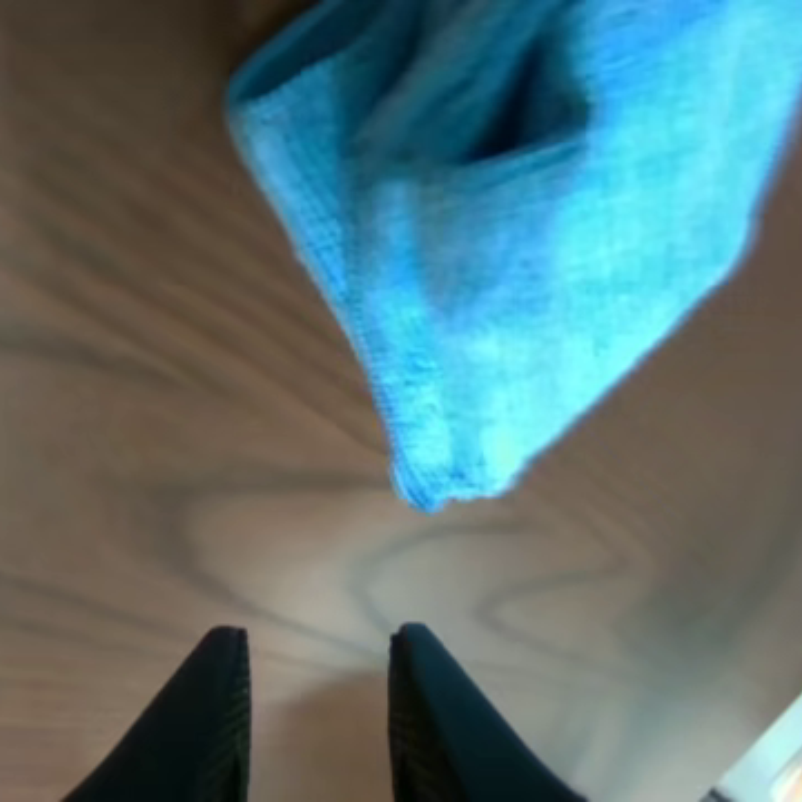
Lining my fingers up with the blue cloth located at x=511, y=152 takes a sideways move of 4 centimetres to the right.
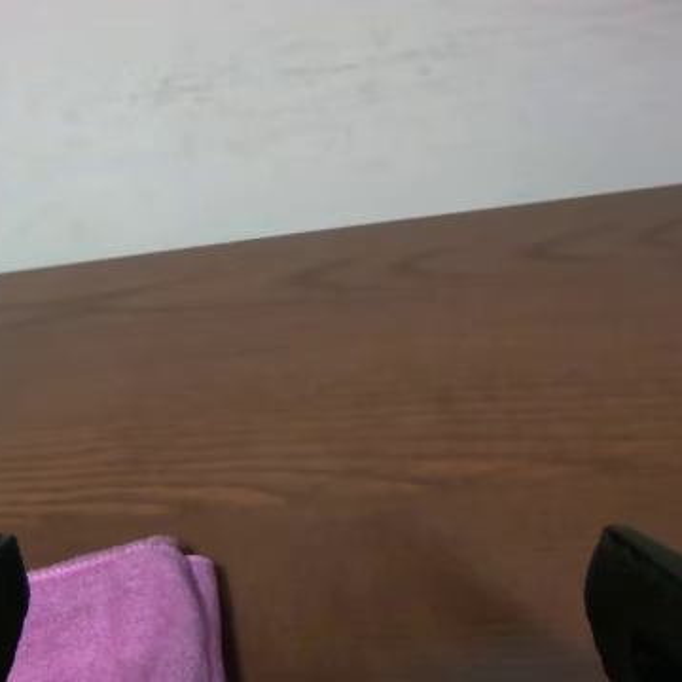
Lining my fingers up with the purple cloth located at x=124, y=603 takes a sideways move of 7 centimetres to the left.
